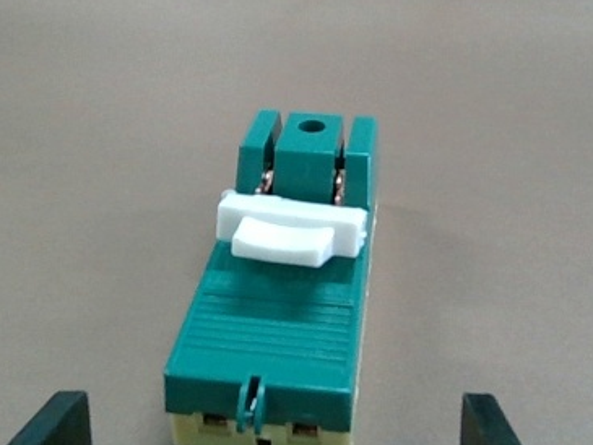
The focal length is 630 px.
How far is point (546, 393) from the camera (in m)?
0.174
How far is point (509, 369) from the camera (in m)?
0.181
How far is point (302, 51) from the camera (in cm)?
39.6
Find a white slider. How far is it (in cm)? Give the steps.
Position in the image: (270, 228)
Edge pixels: (216, 222), (364, 240)
Apparent span = sqrt((364 - 216)^2 + (240 - 222)^2) = 149 px
Actual span: about 3.9 cm
Depth = focal length * actual span / apparent span = 630 * 3.9 / 149 = 16.5 cm
